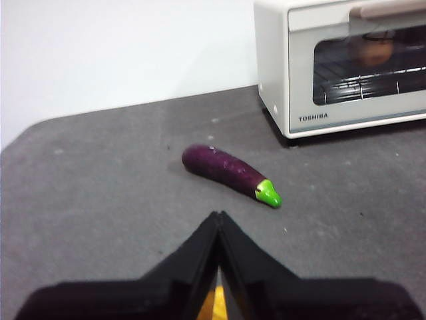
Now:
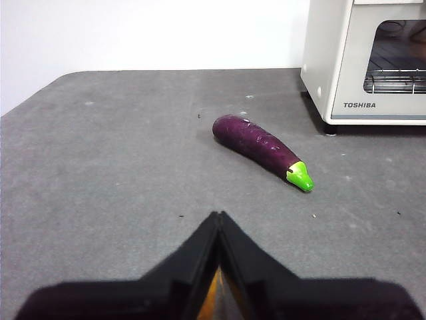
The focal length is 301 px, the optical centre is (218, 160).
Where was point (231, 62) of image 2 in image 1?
[194, 89]
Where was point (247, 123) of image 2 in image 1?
[213, 150]
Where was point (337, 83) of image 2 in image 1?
[289, 100]
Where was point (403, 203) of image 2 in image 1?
[365, 203]
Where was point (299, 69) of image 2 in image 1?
[257, 87]
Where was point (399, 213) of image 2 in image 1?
[361, 213]
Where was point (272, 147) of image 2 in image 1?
[239, 170]
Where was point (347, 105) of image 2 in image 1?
[301, 119]
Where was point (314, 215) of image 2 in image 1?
[285, 229]
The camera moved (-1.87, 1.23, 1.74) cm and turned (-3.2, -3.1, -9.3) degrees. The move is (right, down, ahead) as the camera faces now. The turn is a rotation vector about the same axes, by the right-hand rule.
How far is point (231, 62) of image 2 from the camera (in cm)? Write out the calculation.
In image 1: (194, 89)
Lens distortion: small
Corrected for the turn = (194, 89) rotated by (3.2, 3.1, 9.3) degrees = (223, 70)
Disparity in x = 223 - 231 = -8 px, too small to triangulate
Estimated depth ~ 73.0 cm
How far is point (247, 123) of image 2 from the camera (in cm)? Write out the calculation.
In image 1: (213, 150)
Lens distortion: small
Corrected for the turn = (213, 150) rotated by (3.2, 3.1, 9.3) degrees = (232, 134)
Disparity in x = 232 - 247 = -15 px
Pixels from centre = 232 - 218 = 14 px
Depth = (focal length * move right - pixels from centre * move ahead) / disparity = (301 * (-1.87) - 14 * 1.74) / (-15) = (-562.87 - 24.36) / (-15) = -587.23 / (-15) = 39.1 cm
